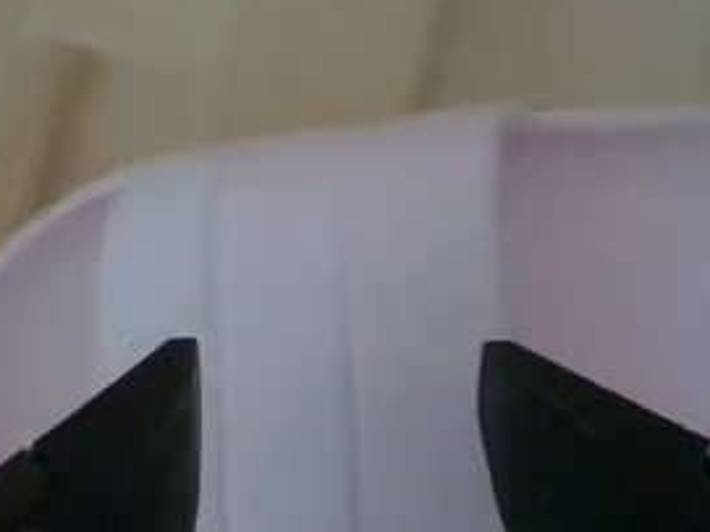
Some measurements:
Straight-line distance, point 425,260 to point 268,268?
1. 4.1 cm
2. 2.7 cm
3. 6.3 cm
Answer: 2
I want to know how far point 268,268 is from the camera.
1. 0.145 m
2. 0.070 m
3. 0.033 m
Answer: 1
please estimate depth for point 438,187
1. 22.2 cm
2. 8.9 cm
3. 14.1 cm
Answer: 3
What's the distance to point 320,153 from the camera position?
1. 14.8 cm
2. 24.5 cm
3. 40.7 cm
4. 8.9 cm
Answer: 1
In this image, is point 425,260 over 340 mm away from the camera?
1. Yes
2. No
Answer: 2
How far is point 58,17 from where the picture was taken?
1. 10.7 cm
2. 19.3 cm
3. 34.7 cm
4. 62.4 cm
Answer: 2
